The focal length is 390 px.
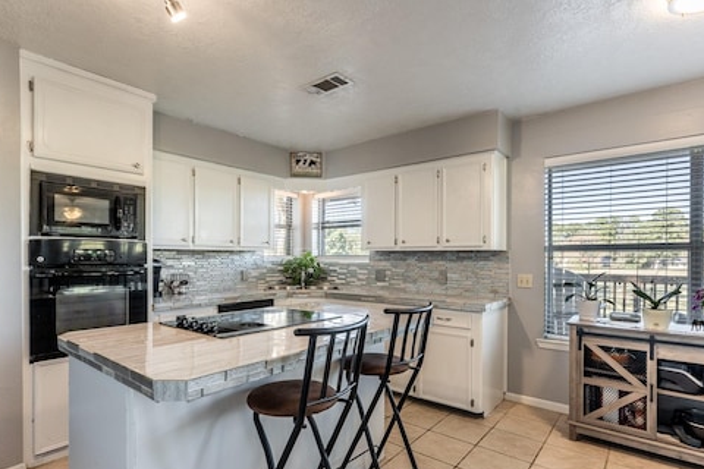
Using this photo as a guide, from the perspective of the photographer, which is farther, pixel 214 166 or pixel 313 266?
pixel 313 266

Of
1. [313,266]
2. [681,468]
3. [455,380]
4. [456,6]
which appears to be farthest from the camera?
[313,266]

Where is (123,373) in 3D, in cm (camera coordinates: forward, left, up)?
(112, 69, -42)

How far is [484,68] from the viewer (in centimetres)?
269

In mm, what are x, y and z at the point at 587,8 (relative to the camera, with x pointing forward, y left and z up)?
(2103, -1150, 1105)

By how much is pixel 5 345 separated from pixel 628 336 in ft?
12.6

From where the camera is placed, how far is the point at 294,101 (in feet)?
10.4

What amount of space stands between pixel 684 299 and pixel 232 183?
3830 mm

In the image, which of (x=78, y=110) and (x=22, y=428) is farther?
(x=78, y=110)

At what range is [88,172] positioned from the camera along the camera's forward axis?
2.55 m

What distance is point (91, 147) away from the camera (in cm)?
256

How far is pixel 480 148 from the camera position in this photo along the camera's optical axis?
3457mm

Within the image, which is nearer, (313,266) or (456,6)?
(456,6)

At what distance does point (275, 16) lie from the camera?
208cm

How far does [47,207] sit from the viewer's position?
2.33 m

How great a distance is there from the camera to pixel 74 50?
7.59ft

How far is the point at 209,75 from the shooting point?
2.69 m

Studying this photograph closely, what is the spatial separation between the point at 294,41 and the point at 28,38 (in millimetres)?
1478

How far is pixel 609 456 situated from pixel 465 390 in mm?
980

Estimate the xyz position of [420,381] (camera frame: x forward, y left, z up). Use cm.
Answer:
(342, -59, -131)

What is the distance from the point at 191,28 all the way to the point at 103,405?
6.27 feet

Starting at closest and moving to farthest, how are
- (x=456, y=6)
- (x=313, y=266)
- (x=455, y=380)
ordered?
1. (x=456, y=6)
2. (x=455, y=380)
3. (x=313, y=266)

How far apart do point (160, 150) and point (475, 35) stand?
8.42 ft
